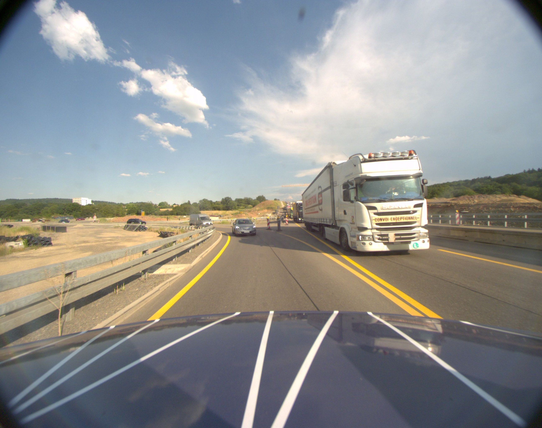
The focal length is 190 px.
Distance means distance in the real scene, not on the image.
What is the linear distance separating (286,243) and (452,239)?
27.9 ft

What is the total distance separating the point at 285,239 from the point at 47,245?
87.6 feet

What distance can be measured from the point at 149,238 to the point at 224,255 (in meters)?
22.4

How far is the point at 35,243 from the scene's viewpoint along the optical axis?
1984cm

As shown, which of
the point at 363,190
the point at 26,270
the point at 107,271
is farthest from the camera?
the point at 26,270

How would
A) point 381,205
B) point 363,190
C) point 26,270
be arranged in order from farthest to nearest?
point 26,270 → point 363,190 → point 381,205

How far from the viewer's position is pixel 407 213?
21.1 ft

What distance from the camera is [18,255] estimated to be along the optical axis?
15927 mm

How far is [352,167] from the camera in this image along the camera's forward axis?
6911mm

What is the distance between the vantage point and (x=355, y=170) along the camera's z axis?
22.3 feet

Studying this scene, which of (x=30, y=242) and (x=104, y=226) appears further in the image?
(x=104, y=226)

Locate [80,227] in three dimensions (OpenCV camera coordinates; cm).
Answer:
(-4316, 250, 4292)

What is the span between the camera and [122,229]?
37845 millimetres

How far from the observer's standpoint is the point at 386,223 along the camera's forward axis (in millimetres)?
6438

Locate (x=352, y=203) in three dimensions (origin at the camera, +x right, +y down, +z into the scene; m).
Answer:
(3.24, -0.51, 7.72)

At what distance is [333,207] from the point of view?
8.97 m

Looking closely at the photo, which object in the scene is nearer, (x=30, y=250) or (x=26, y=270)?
(x=26, y=270)

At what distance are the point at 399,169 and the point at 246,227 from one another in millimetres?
11232

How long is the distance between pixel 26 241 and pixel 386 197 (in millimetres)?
32407

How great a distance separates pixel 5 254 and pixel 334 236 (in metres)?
26.9

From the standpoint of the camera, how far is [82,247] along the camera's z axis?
65.3 ft

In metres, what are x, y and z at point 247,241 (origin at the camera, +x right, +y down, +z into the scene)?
(-1.67, 1.71, 12.80)

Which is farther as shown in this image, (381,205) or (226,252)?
(226,252)
